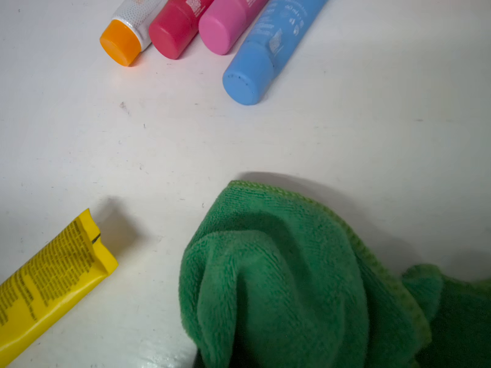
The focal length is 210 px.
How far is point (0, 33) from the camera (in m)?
0.239
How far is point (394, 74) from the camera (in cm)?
13.0
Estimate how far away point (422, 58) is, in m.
0.129
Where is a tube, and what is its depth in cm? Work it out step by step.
Pixel: (75, 262)
Opposite edges: (1, 284), (43, 332)
Size in pixels = √((43 - 1)² + (332 - 284)²) = 64 px
Real size ≈ 3.3 cm
Distance = focal length · real size / size in pixels = 210 · 3.3 / 64 = 10.8 cm
